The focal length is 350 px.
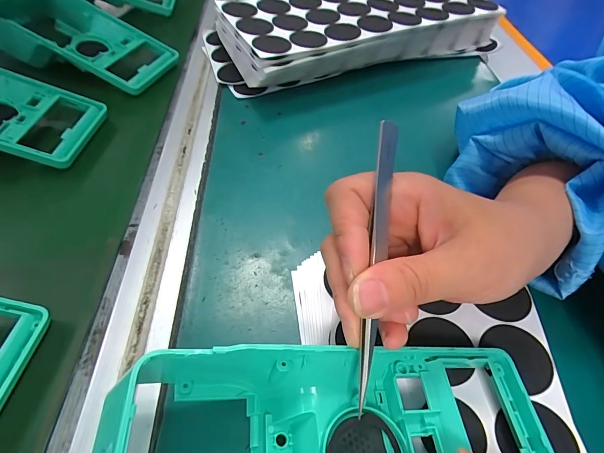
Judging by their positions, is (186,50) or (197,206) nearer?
(197,206)

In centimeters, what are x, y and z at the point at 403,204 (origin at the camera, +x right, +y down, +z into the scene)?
(4.4, -0.9, 15.2)

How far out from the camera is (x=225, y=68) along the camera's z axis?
0.366 m

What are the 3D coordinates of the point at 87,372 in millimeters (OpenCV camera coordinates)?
(-115, 78, 191)

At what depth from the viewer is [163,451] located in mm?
162

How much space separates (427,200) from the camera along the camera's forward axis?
15.2 cm

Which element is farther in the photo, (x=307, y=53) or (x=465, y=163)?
(x=307, y=53)

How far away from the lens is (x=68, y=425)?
0.175m

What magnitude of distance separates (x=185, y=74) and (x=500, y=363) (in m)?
0.380

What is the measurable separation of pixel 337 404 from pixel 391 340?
38 mm

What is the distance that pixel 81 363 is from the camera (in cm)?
19.3

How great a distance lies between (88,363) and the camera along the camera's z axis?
0.194m

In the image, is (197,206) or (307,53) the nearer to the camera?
(197,206)

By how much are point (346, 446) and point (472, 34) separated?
17.88 inches

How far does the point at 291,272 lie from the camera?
22.1 centimetres

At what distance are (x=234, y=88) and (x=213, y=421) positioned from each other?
29.5cm

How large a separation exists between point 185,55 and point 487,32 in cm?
35.9

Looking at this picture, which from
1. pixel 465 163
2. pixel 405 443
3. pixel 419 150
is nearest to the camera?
pixel 405 443

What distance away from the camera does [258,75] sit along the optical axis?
0.317m

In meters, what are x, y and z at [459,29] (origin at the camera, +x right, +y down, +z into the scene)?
(0.175, -0.219, 0.394)

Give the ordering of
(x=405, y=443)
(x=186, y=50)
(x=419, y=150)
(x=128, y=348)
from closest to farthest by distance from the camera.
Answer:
(x=405, y=443), (x=128, y=348), (x=419, y=150), (x=186, y=50)

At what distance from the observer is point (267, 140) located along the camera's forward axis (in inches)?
12.02

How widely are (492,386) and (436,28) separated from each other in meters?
0.355
